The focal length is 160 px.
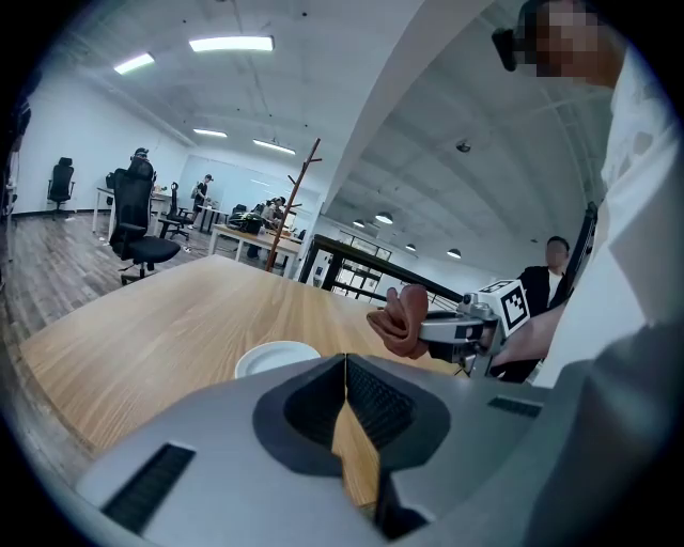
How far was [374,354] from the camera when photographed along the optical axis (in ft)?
1.42

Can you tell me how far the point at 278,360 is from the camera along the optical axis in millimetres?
277

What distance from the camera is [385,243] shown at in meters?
6.54

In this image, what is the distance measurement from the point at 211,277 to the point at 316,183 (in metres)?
5.20

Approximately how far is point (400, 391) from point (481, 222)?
6.41m

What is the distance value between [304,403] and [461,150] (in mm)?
2774

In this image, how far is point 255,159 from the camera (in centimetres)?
409.4

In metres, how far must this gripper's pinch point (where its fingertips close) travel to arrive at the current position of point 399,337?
0.10

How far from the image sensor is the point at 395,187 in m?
4.51

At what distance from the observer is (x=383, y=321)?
0.20 meters

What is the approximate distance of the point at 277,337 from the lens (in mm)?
349

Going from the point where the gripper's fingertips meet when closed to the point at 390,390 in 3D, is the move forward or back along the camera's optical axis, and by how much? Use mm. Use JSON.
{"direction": "back", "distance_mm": 44}

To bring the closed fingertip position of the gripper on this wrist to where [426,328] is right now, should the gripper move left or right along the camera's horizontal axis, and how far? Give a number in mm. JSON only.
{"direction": "right", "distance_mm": 109}

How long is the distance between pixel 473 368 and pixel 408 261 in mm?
7294

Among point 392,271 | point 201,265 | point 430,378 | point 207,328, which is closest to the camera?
point 430,378

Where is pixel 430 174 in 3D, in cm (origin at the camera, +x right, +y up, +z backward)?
(224.6, 253.2, -344.7)

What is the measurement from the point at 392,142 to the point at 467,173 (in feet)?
6.19

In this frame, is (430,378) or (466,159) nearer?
(430,378)

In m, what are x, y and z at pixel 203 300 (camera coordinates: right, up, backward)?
(-0.357, -0.071, -0.338)

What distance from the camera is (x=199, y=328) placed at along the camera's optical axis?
0.25m

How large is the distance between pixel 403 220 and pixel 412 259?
1.82 m

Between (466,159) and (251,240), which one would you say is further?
(466,159)

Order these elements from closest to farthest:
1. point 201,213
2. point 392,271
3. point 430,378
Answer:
point 430,378
point 392,271
point 201,213

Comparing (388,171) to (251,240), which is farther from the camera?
(388,171)

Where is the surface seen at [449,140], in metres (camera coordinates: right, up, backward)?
(2.094, 2.607, -2.266)

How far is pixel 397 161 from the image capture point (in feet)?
11.44

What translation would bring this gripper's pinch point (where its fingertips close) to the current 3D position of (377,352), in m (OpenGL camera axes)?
(0.098, -0.182, -0.339)
